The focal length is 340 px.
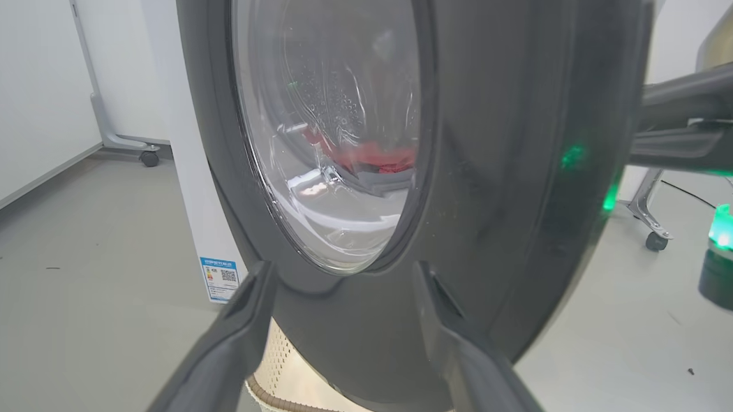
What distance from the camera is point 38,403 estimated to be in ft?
1.39

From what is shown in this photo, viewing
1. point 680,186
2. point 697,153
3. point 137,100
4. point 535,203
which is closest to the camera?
point 535,203

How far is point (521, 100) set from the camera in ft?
0.31

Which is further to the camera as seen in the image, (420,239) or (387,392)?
(387,392)

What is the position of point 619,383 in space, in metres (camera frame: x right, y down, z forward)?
(0.420, 0.294, 0.567)

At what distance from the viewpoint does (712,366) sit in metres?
0.61

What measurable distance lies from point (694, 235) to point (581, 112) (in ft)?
4.28

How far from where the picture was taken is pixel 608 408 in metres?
0.53

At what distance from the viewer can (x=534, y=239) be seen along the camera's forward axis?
0.10 metres

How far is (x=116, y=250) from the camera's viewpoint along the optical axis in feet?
2.30

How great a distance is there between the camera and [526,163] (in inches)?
3.90

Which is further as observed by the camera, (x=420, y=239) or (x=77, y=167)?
(x=77, y=167)

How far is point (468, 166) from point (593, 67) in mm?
42

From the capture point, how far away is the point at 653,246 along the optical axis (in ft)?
3.01

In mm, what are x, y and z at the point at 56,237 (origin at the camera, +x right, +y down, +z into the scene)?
(-684, 70, 710)

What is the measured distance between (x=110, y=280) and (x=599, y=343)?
36.42 inches

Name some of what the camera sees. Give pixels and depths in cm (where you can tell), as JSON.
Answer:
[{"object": "bright red clothes", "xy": [372, 158]}, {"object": "big white front-loading washing machine", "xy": [197, 200], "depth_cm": 48.2}]

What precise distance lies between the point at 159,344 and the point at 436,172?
586 millimetres
